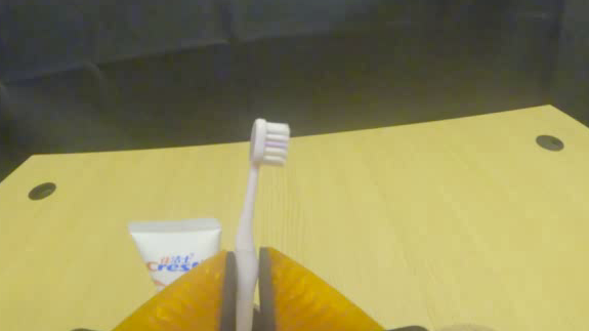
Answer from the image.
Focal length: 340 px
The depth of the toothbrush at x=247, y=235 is 0.15 meters.
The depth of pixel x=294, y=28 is 0.46 meters.
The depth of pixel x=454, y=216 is 0.34 meters.
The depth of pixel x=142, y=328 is 0.08 meters.
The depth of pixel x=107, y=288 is 0.27 meters.
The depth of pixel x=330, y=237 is 0.34 meters.
